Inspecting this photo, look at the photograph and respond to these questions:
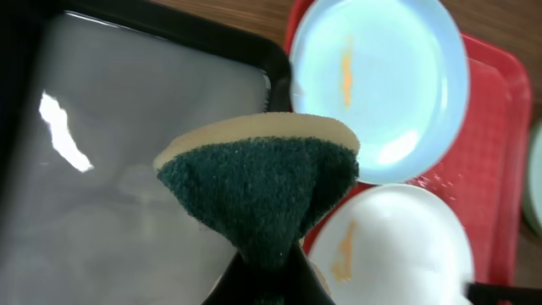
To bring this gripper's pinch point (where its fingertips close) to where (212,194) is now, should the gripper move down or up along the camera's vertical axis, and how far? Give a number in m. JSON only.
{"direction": "up", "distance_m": 0.023}

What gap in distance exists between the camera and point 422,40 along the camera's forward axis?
27.8cm

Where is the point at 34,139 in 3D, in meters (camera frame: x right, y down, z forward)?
(-0.166, -0.009, 0.190)

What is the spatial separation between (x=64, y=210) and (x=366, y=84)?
27.1cm

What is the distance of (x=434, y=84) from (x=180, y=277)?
30.2 cm

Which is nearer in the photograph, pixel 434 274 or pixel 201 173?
pixel 201 173

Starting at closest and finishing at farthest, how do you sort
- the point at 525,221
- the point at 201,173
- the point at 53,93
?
the point at 201,173, the point at 53,93, the point at 525,221

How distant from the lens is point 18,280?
0.19 m

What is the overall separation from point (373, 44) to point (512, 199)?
24.2 centimetres

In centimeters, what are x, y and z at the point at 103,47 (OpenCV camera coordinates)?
(-12.6, -7.9, 20.4)

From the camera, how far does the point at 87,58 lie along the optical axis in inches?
7.90

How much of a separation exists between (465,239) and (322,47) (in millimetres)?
248

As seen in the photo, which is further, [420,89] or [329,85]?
[420,89]

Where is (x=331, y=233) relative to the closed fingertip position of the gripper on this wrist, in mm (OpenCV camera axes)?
(55, 39, 153)

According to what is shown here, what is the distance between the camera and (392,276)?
26.6 centimetres

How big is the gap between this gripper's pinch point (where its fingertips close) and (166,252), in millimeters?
150

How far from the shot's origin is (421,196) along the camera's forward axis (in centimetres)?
27.5

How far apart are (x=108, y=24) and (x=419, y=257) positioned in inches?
13.62

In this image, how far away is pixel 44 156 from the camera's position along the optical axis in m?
0.19

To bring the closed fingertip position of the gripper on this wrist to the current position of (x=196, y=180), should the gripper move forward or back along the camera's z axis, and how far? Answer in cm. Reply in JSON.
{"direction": "back", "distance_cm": 2.4}

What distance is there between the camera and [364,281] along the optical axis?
257 mm

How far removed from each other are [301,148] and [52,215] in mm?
209

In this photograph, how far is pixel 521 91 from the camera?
319mm

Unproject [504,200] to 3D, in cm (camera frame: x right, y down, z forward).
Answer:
(26.7, 5.5, 31.2)

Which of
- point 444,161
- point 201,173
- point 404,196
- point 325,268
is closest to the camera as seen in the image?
point 201,173

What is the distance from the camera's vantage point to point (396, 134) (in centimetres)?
27.3

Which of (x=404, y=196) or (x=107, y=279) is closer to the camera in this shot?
(x=107, y=279)
